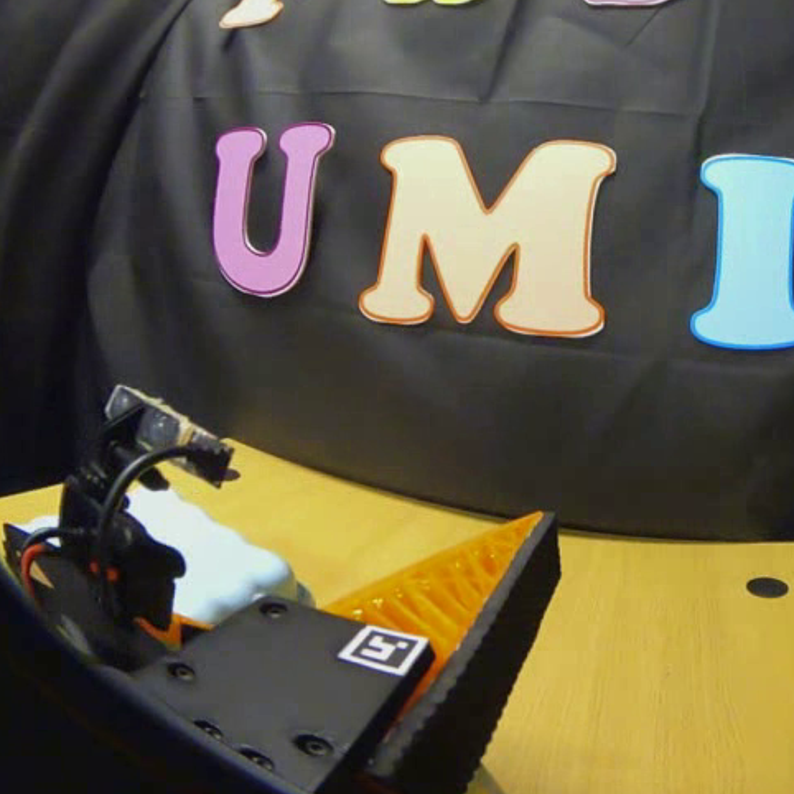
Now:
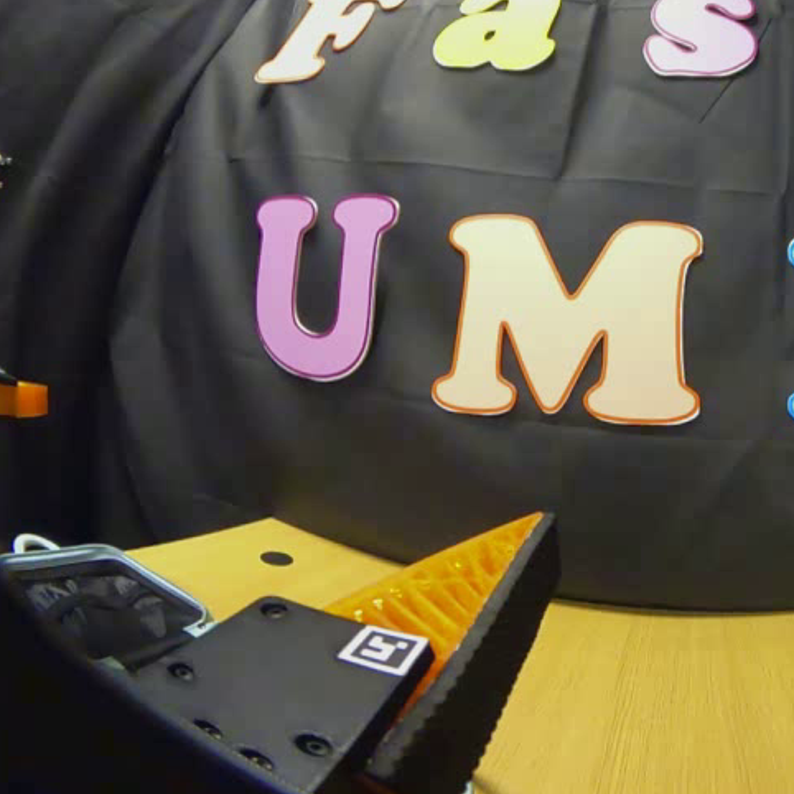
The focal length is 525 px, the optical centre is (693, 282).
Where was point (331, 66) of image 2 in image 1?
[288, 9]
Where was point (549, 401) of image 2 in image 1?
[463, 311]
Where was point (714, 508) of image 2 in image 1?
[614, 422]
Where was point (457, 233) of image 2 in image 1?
[387, 153]
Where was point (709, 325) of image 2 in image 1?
[617, 240]
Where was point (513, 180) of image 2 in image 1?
[443, 104]
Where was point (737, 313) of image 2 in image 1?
[646, 230]
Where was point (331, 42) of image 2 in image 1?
out of view
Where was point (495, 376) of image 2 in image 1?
[414, 287]
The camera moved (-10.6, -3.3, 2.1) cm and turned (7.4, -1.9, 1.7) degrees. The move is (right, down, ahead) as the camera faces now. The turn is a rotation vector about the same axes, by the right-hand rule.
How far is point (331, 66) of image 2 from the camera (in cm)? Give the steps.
Match in image 1: (288, 9)
Lens distortion: too large to triangulate
Depth by eye ≈ 75.6 cm
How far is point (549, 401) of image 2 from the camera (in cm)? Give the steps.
Match in image 1: (463, 311)
Lens distortion: too large to triangulate
Depth by eye ≈ 65.7 cm
